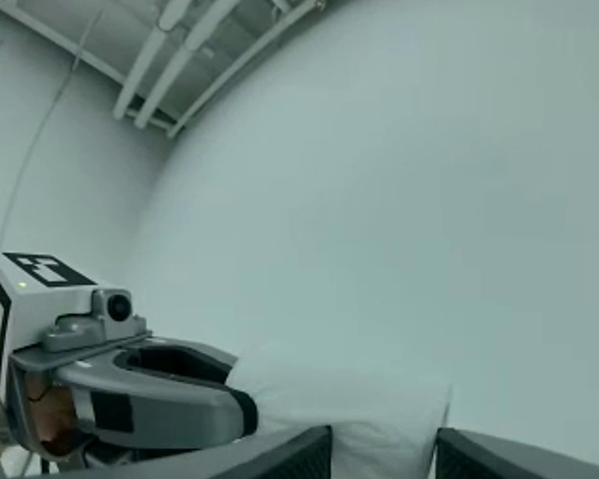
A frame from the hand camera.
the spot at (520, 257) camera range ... 0.195 m.
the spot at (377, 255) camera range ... 0.317 m.
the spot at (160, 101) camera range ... 2.014 m.
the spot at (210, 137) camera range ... 1.285 m.
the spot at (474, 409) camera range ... 0.169 m.
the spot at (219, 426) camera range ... 0.107 m.
